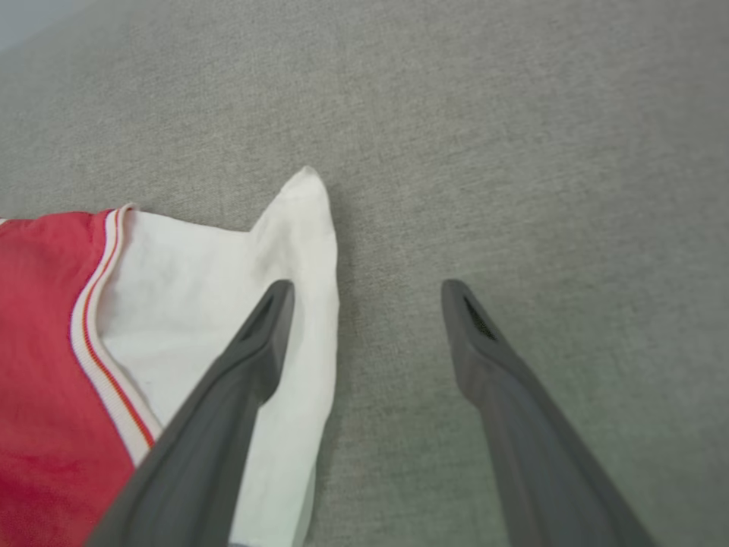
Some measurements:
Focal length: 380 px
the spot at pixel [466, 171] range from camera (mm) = 151
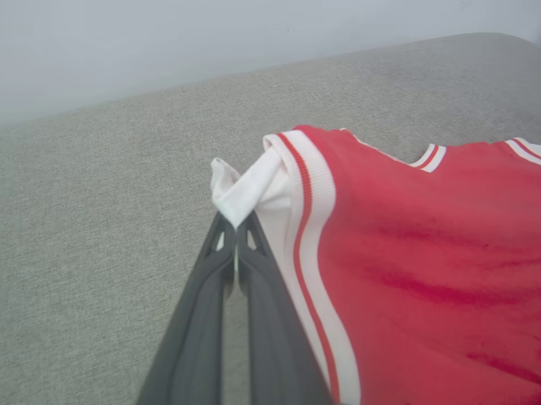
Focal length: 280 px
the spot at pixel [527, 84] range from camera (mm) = 378
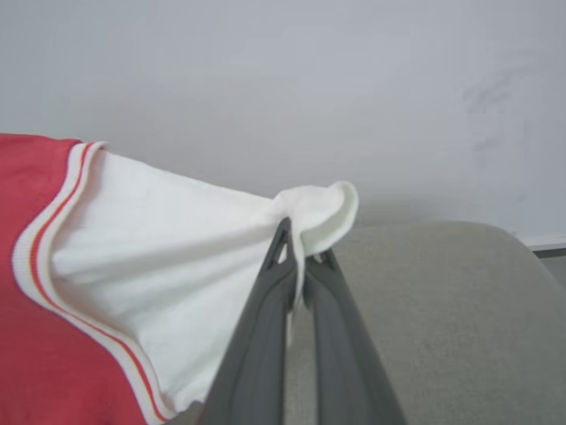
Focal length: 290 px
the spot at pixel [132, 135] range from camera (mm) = 464
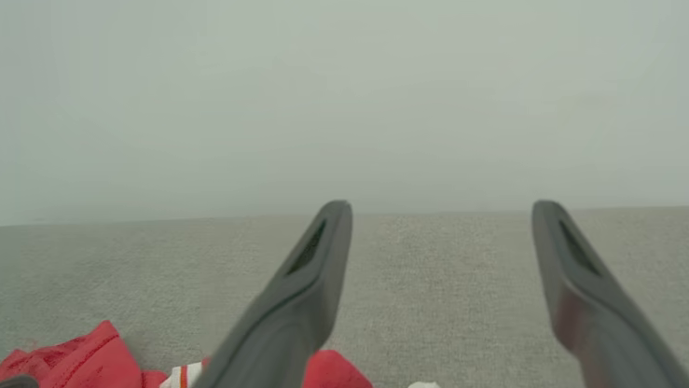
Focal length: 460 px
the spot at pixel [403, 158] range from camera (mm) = 643
